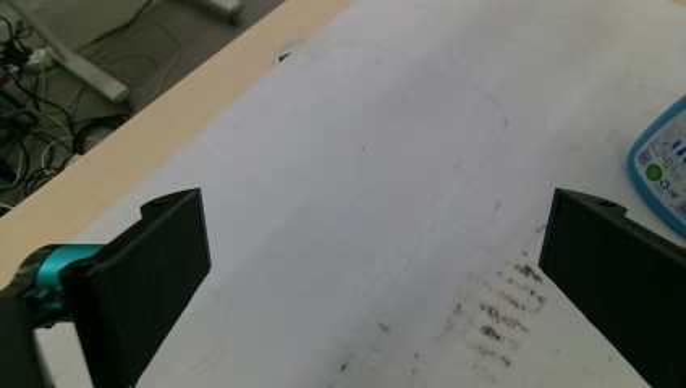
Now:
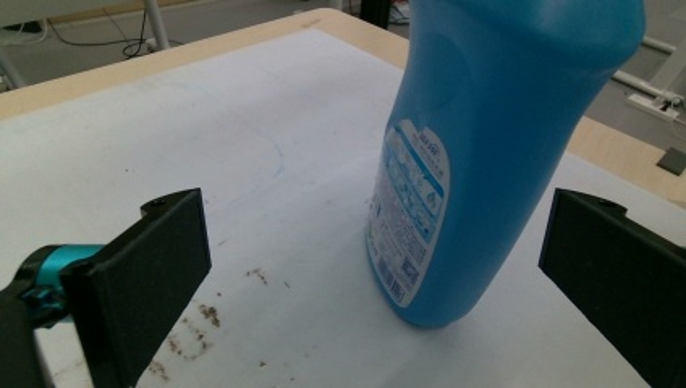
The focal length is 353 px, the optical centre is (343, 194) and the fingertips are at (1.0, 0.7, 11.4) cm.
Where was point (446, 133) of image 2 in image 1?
out of view
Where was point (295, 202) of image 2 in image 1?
[540, 153]
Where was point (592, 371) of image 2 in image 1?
out of view
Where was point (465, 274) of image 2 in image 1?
out of view
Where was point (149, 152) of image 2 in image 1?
[370, 126]
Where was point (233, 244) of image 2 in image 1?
[508, 205]
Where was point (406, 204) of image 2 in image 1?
out of view
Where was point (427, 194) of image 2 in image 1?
out of view
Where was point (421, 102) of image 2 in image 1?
out of view
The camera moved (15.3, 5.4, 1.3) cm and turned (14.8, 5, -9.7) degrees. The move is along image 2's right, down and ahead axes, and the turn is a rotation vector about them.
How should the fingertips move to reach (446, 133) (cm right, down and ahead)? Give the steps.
In image 1: out of view, so can't triangulate
Depth by eye ≈ 12.0 cm
Right of the camera = (x − centre x) × depth / focal length = (446 − 343) × 12.0 / 353 = 3.5 cm
Down from the camera = (y − centre y) × depth / focal length = (133 − 194) × 12.0 / 353 = -2.1 cm
From the fingertips = (right, down, depth) − fingertips = (3.5, -2.1, 12.0) − (1.0, 0.7, 11.4) = (2.5, -2.8, 0.6) cm
Between the fingers? no
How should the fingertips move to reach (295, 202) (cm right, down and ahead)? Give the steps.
In image 1: (540, 153)
Lens distortion: small
Corrected for the turn = (540, 153) rotated by (-14.8, -5, 9.7) degrees = (500, 275)
Parallax in x = 500 − 295 = 205 px
Pixels from centre = 500 − 343 = 157 px
Depth = (focal length × move right − pixels from centre × move ahead) / parallax = (353 × 15.3 − 157 × 1.3) / 205 = (5400.9 − 204.1) / 205 = 5196.8 / 205 = 25.4 cm
Right of the camera = (x − centre x) × depth / focal length = (295 − 343) × 25.4 / 353 = -3.5 cm
Down from the camera = (y − centre y) × depth / focal length = (202 − 194) × 25.4 / 353 = 0.6 cm
From the fingertips = (right, down, depth) − fingertips = (-3.5, 0.6, 25.4) − (1.0, 0.7, 11.4) = (-4.5, -0.1, 14.0) cm
Between the fingers? no
